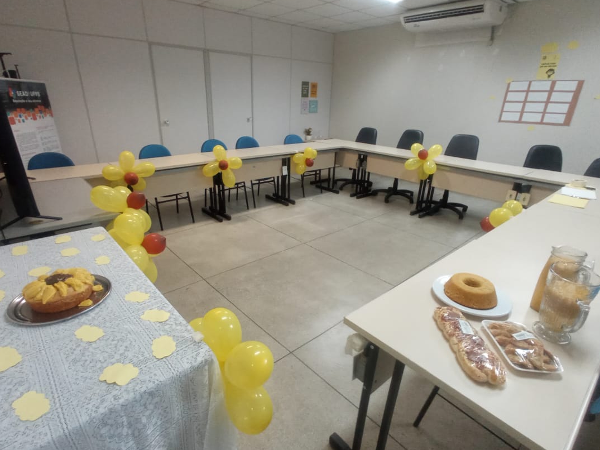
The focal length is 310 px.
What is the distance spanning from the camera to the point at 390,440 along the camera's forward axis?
1511 millimetres

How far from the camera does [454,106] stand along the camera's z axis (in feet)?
18.3

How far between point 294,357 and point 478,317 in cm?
125

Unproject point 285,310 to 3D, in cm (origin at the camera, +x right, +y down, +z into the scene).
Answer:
(-11, 68, 242)

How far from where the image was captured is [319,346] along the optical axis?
2.08 m

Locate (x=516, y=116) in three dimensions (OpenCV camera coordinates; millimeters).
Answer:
(3381, -1691, 4920)

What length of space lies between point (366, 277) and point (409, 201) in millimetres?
2605

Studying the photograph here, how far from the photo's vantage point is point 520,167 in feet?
12.7

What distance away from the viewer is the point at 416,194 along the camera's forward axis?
5565 millimetres

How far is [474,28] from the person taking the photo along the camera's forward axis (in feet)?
16.4

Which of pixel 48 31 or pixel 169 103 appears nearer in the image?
pixel 48 31

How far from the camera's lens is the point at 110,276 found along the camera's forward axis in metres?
1.23

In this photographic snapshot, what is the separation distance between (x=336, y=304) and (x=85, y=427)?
1998mm

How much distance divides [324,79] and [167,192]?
17.5ft

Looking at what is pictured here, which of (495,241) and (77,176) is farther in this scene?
(77,176)

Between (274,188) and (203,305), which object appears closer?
(203,305)

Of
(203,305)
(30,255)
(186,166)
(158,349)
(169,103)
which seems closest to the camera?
(158,349)

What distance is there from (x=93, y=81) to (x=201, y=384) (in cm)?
506

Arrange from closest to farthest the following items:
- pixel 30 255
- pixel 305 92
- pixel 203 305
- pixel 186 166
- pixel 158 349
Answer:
1. pixel 158 349
2. pixel 30 255
3. pixel 203 305
4. pixel 186 166
5. pixel 305 92

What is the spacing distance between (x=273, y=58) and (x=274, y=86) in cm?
51

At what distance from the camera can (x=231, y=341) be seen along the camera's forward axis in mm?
1103

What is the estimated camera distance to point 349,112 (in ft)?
24.2

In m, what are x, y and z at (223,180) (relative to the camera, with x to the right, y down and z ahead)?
(-0.94, -0.54, 3.78)
